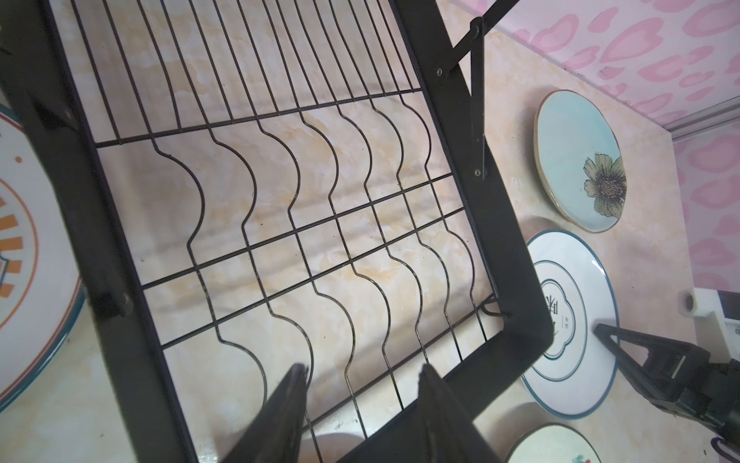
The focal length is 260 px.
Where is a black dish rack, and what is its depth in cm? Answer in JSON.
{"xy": [510, 274], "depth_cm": 25.2}
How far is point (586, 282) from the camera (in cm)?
36.6
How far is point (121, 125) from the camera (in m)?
0.185
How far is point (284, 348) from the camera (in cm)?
20.3
